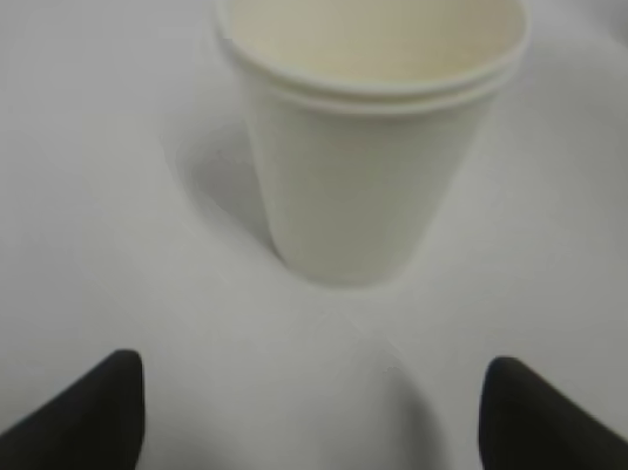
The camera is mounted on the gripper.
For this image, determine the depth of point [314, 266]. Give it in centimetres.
~17.6 centimetres.
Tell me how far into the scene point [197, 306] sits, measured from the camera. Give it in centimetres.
~17.2 centimetres.
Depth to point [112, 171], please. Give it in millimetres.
~211 millimetres.
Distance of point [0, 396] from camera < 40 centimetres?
Yes.
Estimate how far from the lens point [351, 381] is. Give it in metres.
~0.156 metres.
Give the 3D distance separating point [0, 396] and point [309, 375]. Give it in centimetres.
~8.1 centimetres.
